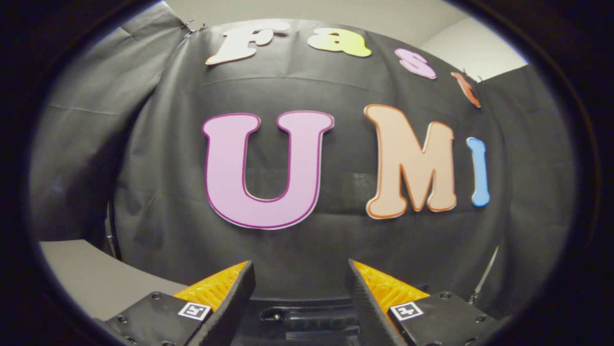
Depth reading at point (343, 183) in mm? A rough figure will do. Point (343, 183) sits 392 mm from the camera.
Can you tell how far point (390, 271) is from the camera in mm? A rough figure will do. The distance between the lens and point (390, 271) is 374 mm.
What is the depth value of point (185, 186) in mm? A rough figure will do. Measured from the camera, point (185, 186) is 397 mm away.
